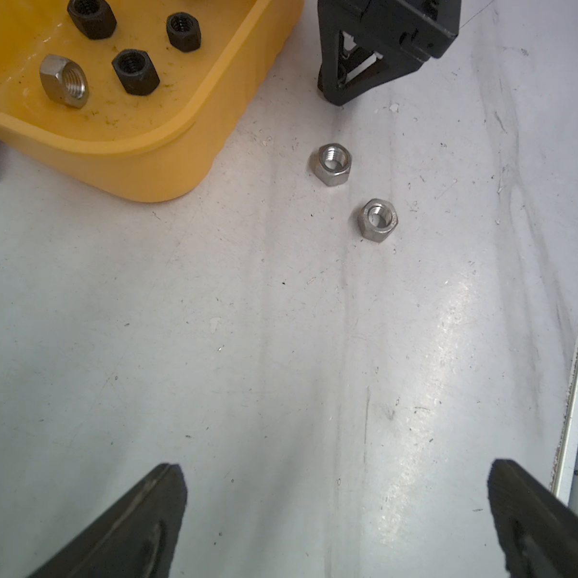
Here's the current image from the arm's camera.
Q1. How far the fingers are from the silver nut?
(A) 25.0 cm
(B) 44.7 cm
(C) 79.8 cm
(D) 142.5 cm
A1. A

